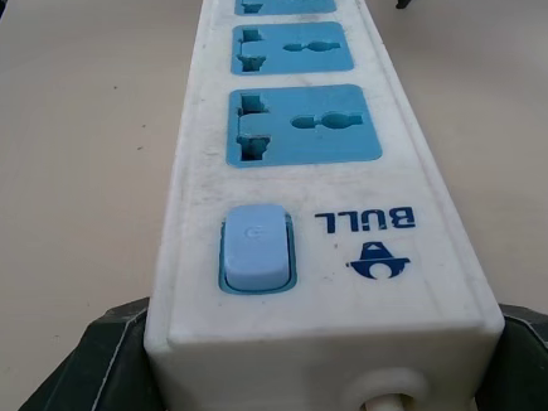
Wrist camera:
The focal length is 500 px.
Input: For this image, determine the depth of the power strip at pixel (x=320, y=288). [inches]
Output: ~3.1 in
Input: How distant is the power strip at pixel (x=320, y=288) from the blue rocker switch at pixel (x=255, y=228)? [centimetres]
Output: ~1.5 cm
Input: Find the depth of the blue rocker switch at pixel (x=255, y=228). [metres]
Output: ~0.083 m
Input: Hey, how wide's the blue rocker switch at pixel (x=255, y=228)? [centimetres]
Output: ~1.0 cm
